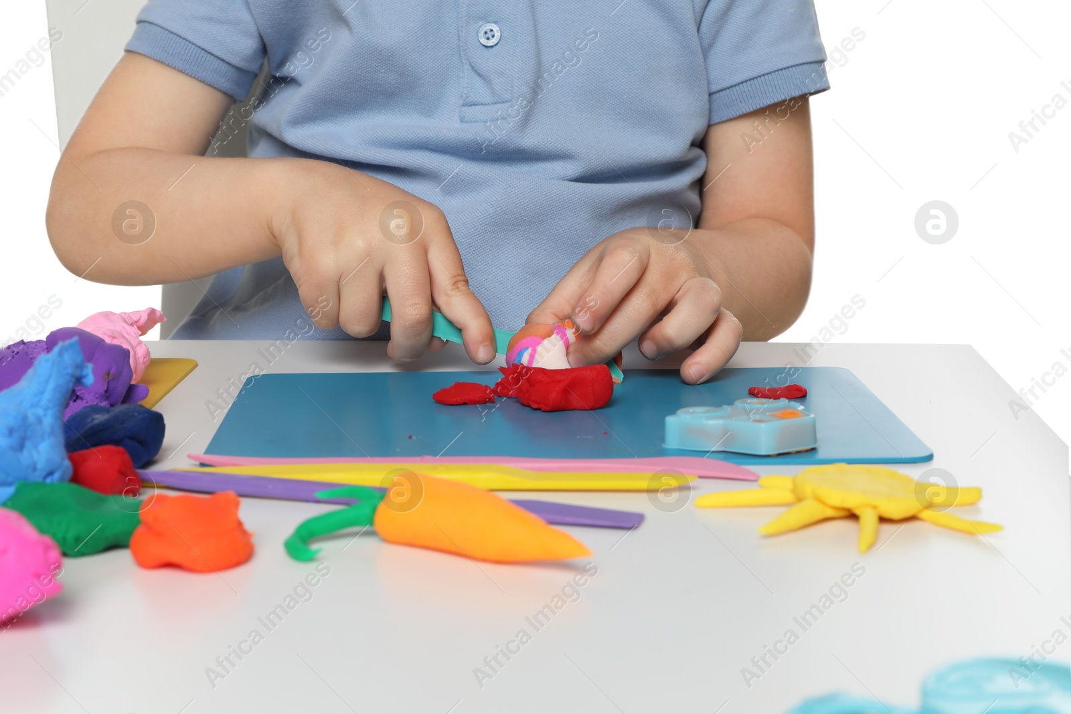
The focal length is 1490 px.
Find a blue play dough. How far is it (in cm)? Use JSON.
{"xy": [117, 430], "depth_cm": 54.0}
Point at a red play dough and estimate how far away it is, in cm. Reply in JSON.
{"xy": [192, 533], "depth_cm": 47.1}
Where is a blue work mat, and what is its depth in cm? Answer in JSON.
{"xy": [535, 431], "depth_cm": 60.6}
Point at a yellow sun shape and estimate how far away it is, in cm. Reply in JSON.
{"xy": [854, 500], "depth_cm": 50.2}
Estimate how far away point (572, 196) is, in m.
0.83
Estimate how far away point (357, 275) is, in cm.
69.4
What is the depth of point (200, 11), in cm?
82.9
